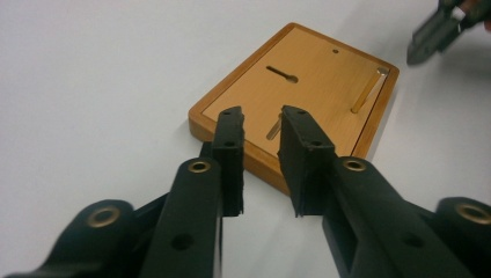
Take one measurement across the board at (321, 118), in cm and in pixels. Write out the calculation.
Actual size: about 13.5 cm
Endpoints: (237, 66), (374, 152)
Size in pixels = sqrt((374 - 237)^2 + (152 - 66)^2) = 162 px
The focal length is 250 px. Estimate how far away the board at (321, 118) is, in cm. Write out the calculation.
Depth = focal length * actual size / size in pixels = 250 * 13.5 / 162 = 20.8 cm
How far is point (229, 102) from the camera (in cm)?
19.2
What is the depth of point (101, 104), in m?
0.202
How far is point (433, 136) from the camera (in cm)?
22.2
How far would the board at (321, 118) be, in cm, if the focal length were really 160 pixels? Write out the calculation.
Depth = focal length * actual size / size in pixels = 160 * 13.5 / 162 = 13.3 cm
